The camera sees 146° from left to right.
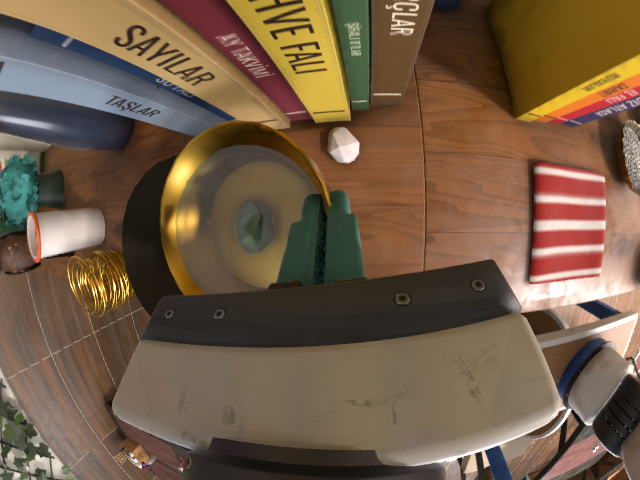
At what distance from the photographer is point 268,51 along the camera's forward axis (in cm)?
11.6

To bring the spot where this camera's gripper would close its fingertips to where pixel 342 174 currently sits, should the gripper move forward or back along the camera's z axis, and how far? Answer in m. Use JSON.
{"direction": "forward", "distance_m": 0.118}

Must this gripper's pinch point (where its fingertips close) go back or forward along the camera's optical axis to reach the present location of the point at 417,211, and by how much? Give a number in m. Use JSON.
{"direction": "forward", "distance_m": 0.109}

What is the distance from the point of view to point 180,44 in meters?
0.088

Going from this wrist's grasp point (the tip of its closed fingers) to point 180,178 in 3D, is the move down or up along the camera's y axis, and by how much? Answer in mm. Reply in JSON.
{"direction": "up", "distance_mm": 29}

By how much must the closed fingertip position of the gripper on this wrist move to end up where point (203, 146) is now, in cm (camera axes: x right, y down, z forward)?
(-9.1, -4.9, 1.3)

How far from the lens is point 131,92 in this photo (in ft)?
0.394

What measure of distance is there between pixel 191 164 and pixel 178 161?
1.3 cm

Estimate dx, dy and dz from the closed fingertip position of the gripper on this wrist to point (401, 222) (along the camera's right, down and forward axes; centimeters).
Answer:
(8.4, 0.1, 11.4)

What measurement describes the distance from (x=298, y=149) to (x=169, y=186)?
11.6 cm

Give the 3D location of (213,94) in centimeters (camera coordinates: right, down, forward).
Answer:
(-8.1, -11.1, 15.8)

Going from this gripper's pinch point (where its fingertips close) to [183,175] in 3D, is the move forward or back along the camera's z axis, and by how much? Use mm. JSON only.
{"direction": "forward", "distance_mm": 25}

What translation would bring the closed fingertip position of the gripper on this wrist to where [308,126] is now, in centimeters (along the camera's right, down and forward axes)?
(-1.8, -10.9, 11.6)

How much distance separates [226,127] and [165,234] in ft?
0.339

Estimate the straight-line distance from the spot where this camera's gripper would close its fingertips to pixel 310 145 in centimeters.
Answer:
14.8

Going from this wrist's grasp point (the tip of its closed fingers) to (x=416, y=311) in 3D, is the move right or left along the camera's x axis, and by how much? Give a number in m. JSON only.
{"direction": "right", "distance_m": 0.018}

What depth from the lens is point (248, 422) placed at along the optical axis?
3.9cm

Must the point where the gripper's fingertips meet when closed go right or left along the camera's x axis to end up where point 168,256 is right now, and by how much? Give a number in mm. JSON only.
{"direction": "left", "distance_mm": 131}

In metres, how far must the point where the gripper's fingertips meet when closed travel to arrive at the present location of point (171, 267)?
0.140

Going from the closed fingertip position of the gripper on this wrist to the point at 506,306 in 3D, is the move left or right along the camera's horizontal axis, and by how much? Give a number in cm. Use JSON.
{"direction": "right", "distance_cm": 4.0}
